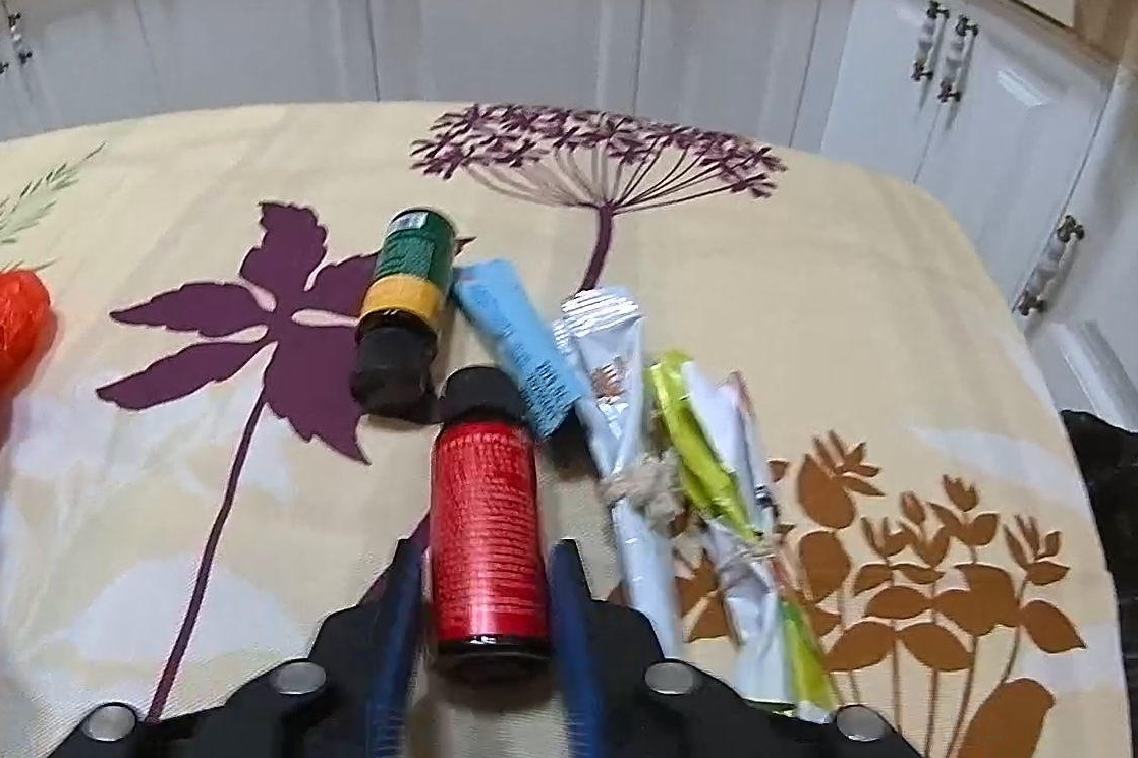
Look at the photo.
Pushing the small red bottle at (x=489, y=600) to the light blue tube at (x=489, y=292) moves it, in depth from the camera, farther
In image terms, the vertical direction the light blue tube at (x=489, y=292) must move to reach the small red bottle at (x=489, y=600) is down.
